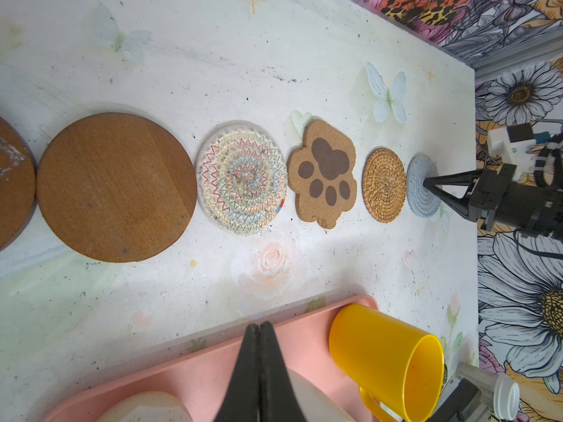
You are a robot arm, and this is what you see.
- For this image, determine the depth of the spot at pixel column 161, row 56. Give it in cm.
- 19.7 centimeters.
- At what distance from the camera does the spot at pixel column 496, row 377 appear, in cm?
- I'd say 50.3 centimeters.
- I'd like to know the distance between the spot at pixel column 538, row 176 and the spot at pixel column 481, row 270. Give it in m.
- approx 0.369 meters
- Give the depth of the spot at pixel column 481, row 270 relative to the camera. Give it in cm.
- Depth: 65.7 centimeters.
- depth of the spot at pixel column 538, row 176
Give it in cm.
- Its depth is about 37.2 centimeters.
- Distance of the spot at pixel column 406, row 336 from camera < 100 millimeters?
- no
